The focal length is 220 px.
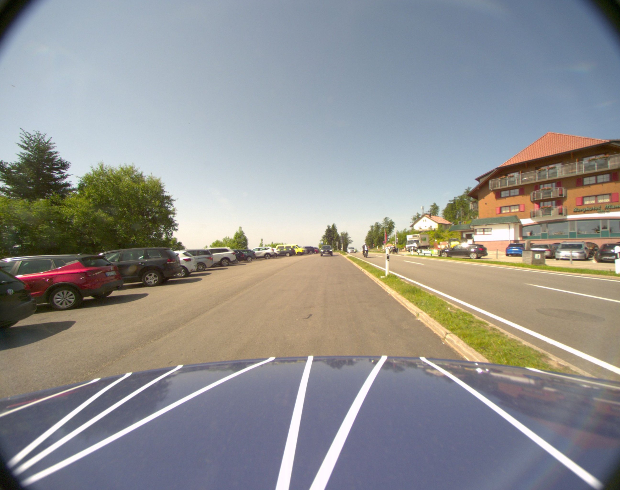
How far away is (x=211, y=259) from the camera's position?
15.3 metres

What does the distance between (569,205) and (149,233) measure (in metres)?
55.9

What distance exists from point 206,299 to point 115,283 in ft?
9.95

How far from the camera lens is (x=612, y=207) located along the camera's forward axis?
30199 mm

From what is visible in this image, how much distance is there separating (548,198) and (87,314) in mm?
53478

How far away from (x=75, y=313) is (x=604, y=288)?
54.1 feet

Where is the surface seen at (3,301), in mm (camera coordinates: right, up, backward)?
(-5735, -1002, -4055)

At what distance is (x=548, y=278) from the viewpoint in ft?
30.8

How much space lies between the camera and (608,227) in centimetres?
3078

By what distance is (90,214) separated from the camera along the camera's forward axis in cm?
1332

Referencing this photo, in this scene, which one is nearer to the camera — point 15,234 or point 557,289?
point 557,289

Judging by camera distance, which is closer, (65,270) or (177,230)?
(65,270)

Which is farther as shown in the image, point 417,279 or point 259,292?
point 417,279

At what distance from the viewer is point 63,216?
12.4 m

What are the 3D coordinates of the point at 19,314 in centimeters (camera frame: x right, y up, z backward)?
(-564, -129, -421)

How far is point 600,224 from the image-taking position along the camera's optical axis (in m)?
35.2

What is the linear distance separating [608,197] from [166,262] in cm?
5320

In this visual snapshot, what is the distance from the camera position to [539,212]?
115 feet

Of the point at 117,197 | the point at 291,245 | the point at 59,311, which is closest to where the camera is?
the point at 59,311

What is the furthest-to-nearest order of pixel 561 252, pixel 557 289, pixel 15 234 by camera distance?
pixel 561 252 → pixel 15 234 → pixel 557 289

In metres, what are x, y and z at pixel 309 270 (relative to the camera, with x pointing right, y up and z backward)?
(-0.14, -1.48, -13.86)

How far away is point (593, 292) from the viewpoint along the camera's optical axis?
6.61 metres

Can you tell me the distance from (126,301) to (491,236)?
5113 cm
